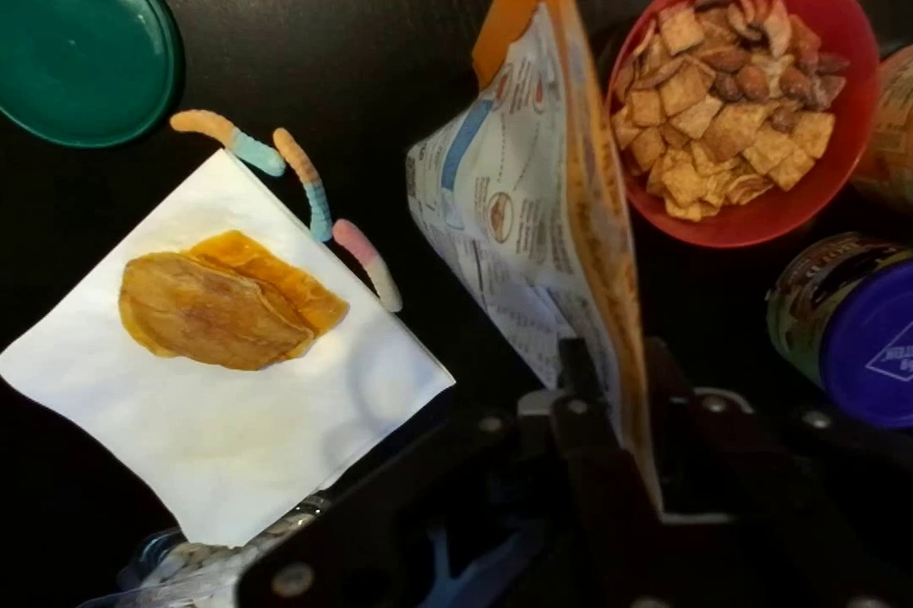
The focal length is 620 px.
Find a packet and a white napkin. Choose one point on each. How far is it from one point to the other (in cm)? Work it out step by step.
Packet: pixel (476, 163), depth ≈ 19.4 cm
White napkin: pixel (235, 440), depth ≈ 34.6 cm
Difference in the image plane ≈ 18.5 cm
Depth difference = 34.6 - 19.4 = 15.2 cm
Straight-line distance = √(difference in the image plane² + depth difference²) = √(18.5² + 15.2²) = 23.9 cm
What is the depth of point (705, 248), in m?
0.34
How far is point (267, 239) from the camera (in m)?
0.31
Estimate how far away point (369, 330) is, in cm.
33.2
